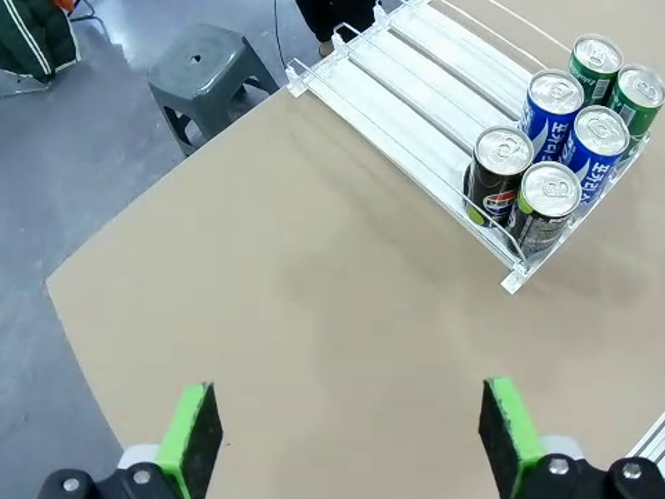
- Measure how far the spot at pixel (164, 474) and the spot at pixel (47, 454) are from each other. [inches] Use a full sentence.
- Taking depth into account, the spot at pixel (164, 474) and the spot at pixel (47, 454) are 67.8in apart.
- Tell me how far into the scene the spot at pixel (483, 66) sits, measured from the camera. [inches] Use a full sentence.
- Relative to the camera, the spot at pixel (483, 66) sits at a depth of 22.9in.
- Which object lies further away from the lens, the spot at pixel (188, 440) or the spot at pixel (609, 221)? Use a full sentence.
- Of the spot at pixel (188, 440) and the spot at pixel (609, 221), the one sitting further away is the spot at pixel (609, 221).
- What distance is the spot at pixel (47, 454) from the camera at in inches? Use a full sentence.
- From the look of it, the spot at pixel (47, 454) is 55.0in from the camera.
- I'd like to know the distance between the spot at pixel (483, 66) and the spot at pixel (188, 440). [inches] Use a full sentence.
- The actual distance between the spot at pixel (483, 66) and the spot at pixel (188, 440) is close to 23.2in.
